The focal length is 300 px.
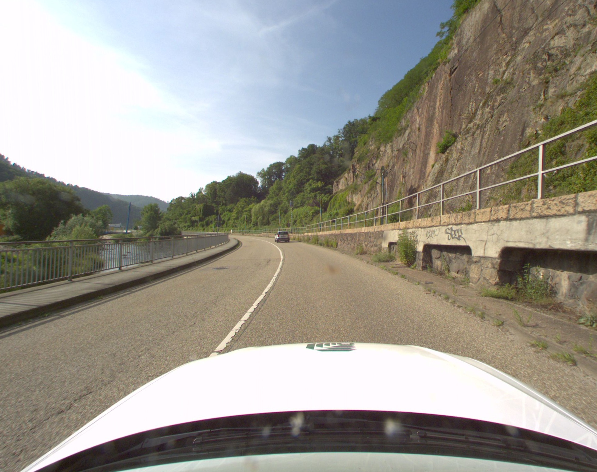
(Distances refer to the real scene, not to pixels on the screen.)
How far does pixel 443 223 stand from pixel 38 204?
9004 centimetres

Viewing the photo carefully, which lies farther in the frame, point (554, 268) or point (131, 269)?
point (131, 269)

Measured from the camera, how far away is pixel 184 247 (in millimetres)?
18818

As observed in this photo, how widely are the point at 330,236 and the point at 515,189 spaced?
15.8 m

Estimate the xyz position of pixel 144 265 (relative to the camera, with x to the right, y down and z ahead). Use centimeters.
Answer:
(-653, 126, 1346)

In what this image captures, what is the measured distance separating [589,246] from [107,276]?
1246cm

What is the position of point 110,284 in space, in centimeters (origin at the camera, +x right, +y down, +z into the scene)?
(-538, 139, 918)

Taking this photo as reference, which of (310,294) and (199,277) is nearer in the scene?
(310,294)

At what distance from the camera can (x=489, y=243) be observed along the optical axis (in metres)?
6.16

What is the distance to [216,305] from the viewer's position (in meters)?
6.82

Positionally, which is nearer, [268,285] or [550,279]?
[550,279]

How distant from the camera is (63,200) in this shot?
263ft

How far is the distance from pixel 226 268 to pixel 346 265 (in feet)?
17.9

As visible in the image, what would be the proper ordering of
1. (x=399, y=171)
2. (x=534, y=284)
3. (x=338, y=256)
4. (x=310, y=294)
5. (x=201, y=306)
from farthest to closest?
(x=399, y=171) > (x=338, y=256) > (x=310, y=294) > (x=201, y=306) > (x=534, y=284)

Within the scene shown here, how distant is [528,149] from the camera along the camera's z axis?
5299 mm

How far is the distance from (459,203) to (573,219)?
1895 centimetres

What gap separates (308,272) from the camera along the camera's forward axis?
37.1 feet

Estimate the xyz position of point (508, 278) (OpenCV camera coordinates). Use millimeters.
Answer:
(4452, 878, 5836)

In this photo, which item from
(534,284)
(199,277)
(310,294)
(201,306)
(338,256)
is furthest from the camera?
(338,256)

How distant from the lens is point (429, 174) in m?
29.7

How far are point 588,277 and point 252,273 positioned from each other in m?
9.92

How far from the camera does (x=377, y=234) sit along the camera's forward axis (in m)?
15.8

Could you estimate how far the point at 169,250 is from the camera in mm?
16481
